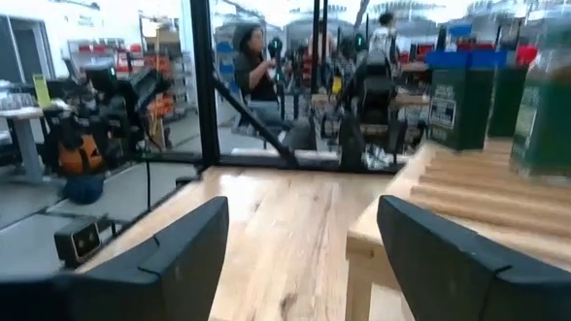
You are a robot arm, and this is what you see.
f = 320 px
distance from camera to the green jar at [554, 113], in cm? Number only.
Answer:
21.7
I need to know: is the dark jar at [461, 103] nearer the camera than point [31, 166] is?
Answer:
Yes
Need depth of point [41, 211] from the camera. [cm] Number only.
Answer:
226.3
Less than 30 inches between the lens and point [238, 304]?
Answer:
Yes
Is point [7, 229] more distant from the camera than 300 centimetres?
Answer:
No
